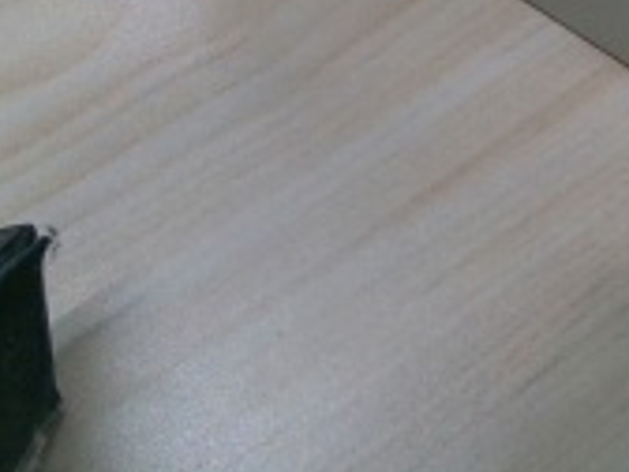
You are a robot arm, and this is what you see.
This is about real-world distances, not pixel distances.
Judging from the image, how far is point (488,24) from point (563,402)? 6 centimeters
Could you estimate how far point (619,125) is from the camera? 12 centimeters
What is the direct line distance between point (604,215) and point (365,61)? 4 centimeters
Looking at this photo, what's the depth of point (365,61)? 13 centimeters
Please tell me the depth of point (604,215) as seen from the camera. 11 centimeters
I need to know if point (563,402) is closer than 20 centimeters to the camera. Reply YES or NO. YES
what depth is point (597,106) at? 12 centimeters
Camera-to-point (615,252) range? 11 centimeters
